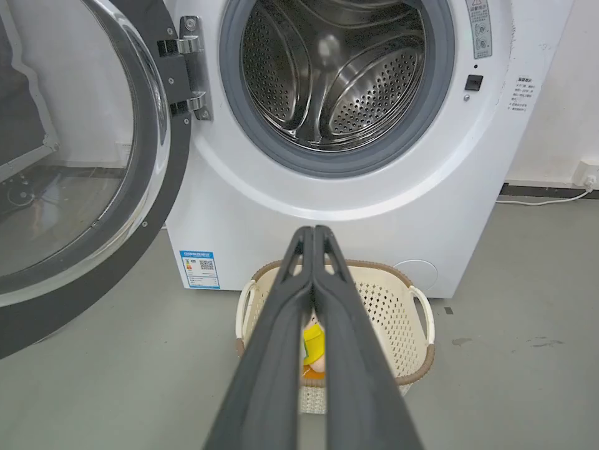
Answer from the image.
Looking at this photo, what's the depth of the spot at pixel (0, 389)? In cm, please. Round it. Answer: 55 cm, roughly.
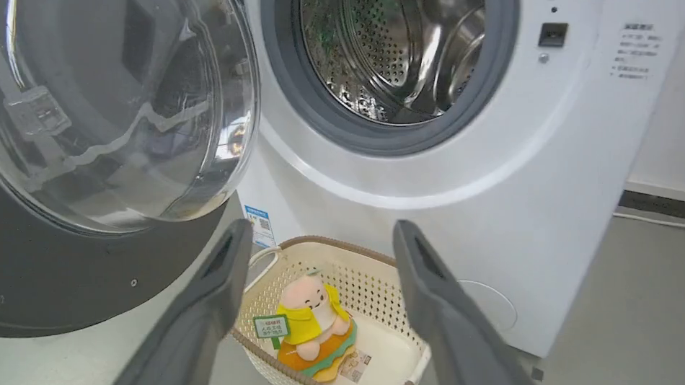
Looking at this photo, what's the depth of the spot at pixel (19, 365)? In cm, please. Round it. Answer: 61 cm, roughly.
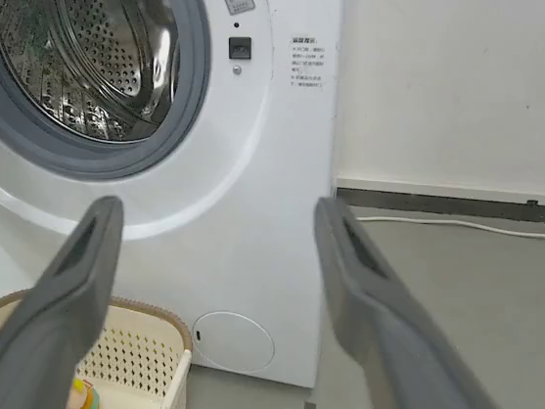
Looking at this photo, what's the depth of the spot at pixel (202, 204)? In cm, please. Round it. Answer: 56 cm, roughly.
